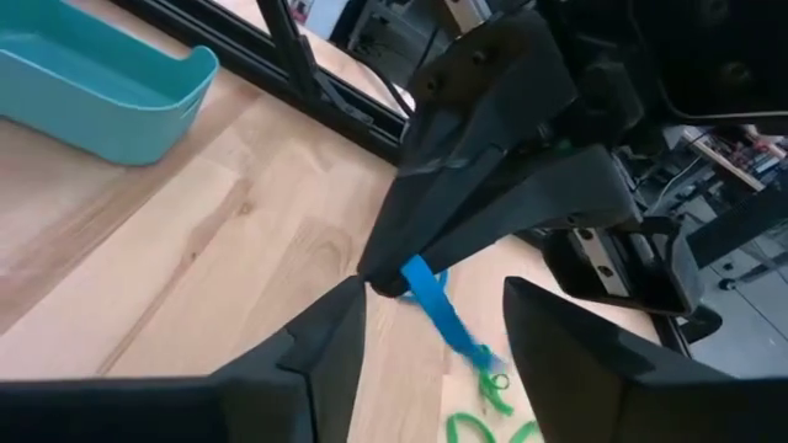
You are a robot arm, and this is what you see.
[request] Up or down, going by the wrist camera, to point the end effector at the teal basket @ (72,85)?
[reply] Up
[request] left or right of the jaws: the teal basket @ (72,85)
[reply] Left
